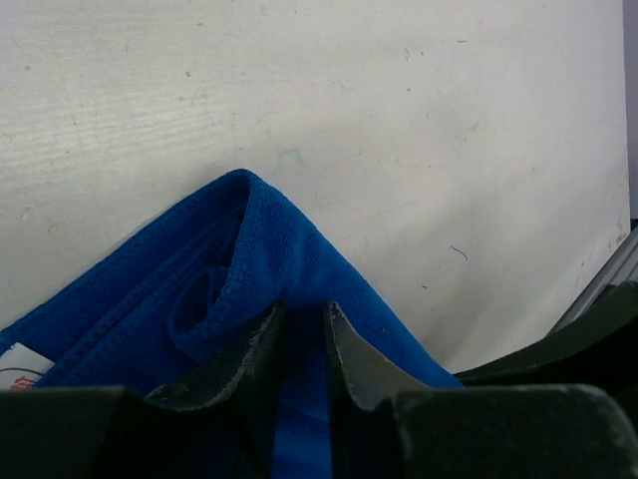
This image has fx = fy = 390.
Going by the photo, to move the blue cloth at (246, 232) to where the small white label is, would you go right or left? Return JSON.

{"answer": "left"}

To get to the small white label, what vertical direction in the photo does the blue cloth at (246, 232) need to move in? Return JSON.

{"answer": "down"}

